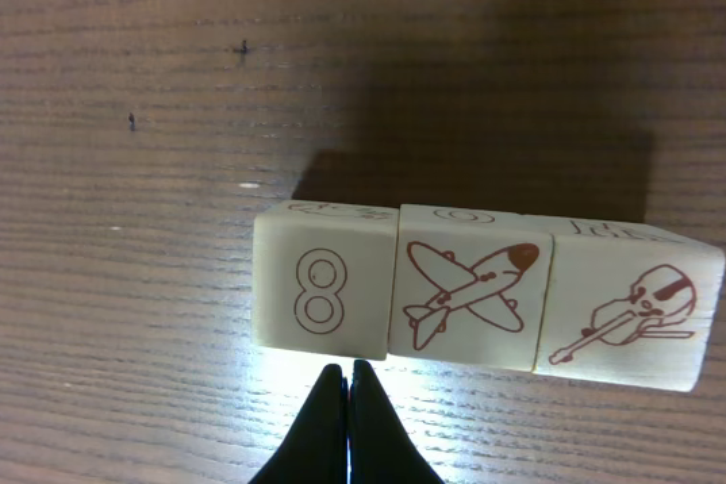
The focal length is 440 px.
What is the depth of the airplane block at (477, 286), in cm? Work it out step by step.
Physical span: about 2.9 cm
Edge pixels: (395, 277), (543, 294)
Span in pixels = sqrt((543 - 395)^2 + (294 - 277)^2) = 149 px
Distance = focal length * physical span / span in pixels = 440 * 2.9 / 149 = 8.6 cm
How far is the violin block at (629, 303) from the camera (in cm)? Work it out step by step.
Physical span: about 3.0 cm
Edge pixels: (547, 294), (714, 313)
Span in pixels = sqrt((714 - 547)^2 + (313 - 294)^2) = 168 px
Distance = focal length * physical span / span in pixels = 440 * 3.0 / 168 = 7.9 cm
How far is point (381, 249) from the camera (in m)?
0.089
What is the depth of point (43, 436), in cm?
15.0
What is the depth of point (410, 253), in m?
0.088
